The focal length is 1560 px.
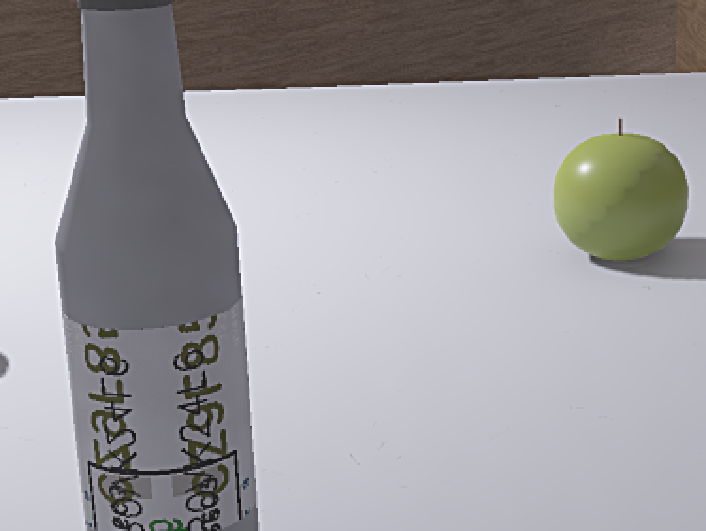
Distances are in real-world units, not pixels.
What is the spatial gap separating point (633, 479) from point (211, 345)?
217 mm

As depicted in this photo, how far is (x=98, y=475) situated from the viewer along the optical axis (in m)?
0.52

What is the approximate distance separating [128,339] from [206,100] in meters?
1.00

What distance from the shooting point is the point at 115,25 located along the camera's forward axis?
0.49m

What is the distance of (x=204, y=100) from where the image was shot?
4.860ft

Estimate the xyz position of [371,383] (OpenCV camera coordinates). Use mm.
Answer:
(9, 57, 761)

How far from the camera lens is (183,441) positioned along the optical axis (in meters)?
0.51

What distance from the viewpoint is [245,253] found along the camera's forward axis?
0.99m

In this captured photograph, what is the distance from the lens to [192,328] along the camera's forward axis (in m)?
0.51

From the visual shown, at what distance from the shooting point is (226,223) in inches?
20.26

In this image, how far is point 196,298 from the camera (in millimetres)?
504

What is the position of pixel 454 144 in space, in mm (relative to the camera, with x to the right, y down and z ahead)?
(82, -98, 1257)

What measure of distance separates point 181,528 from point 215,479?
0.02m

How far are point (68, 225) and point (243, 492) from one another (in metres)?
0.11

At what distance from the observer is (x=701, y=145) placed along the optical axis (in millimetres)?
1211

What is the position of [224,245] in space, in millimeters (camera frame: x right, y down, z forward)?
(-42, -6, 511)
